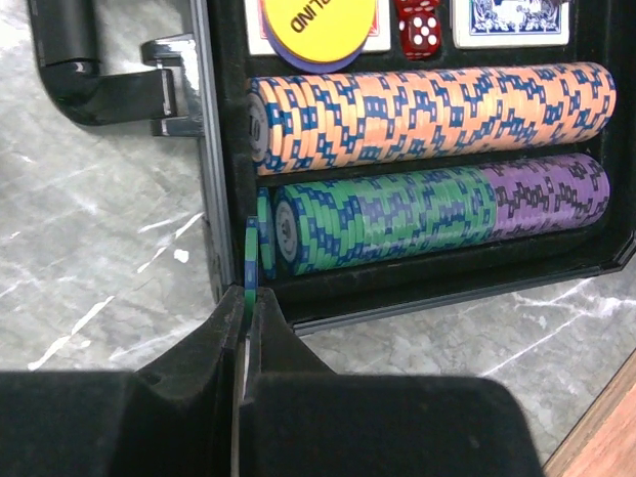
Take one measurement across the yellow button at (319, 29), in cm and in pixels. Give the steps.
True size ≈ 4.2 cm
Edge pixels: (271, 29), (369, 29)
Size in the image = 369 − 271 = 98 px
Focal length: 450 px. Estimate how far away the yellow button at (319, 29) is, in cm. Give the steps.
Distance from the camera = focal length × true size ÷ size in the image = 450 × 4.2 ÷ 98 = 19.3 cm
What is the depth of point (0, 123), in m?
0.185
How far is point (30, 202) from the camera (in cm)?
19.3
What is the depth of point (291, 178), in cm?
19.5
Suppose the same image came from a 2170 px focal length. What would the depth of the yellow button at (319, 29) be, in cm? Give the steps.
Distance from the camera = focal length × true size ÷ size in the image = 2170 × 4.2 ÷ 98 = 93.0 cm
